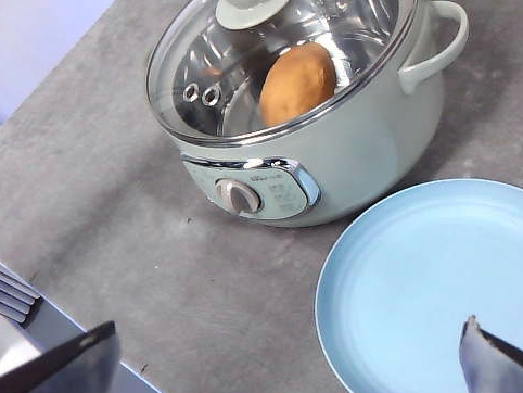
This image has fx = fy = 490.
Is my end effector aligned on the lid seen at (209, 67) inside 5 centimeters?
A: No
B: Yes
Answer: A: No
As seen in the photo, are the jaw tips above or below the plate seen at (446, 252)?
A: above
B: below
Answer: B: below
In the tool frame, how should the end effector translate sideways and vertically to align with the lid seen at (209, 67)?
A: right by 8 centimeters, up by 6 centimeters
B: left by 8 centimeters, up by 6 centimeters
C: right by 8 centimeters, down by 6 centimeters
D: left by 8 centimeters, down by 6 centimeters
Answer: B: left by 8 centimeters, up by 6 centimeters
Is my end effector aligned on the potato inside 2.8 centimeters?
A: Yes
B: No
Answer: B: No
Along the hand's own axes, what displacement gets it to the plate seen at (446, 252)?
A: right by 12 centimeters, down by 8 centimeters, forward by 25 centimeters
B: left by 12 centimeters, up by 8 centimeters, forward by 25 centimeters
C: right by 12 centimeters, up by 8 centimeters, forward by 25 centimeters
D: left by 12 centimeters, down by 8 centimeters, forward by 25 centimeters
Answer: A: right by 12 centimeters, down by 8 centimeters, forward by 25 centimeters
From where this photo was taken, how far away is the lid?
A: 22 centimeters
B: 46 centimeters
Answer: B: 46 centimeters
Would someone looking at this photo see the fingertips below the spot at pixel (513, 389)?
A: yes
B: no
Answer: B: no
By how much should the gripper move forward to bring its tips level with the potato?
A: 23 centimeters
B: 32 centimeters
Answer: B: 32 centimeters
